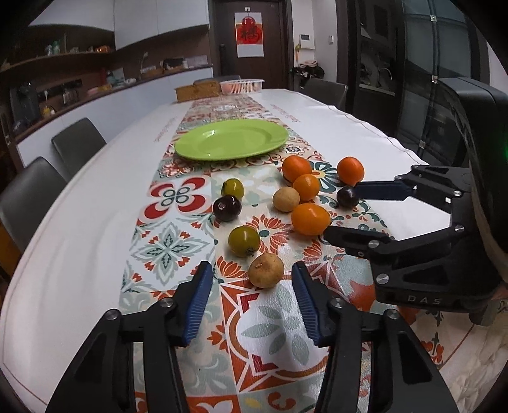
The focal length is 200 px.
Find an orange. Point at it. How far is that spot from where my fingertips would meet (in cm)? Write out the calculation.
Where the fingertips would meet: at (251, 266), depth ≈ 13.1 cm
Orange: at (310, 218), depth ≈ 17.1 cm
Ahead = object depth − fingertip depth = 17.1 − 13.1 = 4.0 cm
Right of the fingertips ≈ 5.3 cm
Down from the fingertips ≈ -3.2 cm
Distance = √(ahead² + right² + down²) = √(4.0² + 5.3² + (-3.2)²) = 7.4 cm
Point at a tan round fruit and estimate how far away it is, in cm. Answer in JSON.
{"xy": [266, 270], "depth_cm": 13.6}
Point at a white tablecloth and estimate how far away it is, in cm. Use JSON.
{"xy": [95, 197], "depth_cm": 27.0}
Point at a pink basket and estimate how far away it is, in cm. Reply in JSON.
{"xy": [241, 86], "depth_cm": 91.5}
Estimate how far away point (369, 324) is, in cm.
6.3
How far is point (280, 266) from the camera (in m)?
0.141
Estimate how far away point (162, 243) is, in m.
0.188
